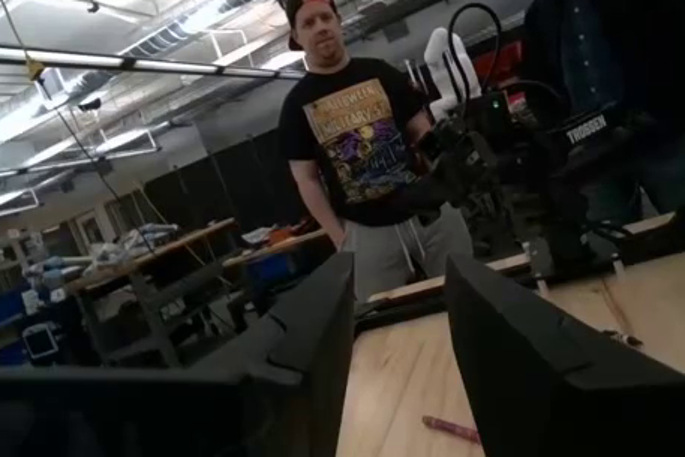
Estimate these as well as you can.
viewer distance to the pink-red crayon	48.7cm
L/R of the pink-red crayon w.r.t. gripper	Right
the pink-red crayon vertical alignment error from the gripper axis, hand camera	Down 33.2cm
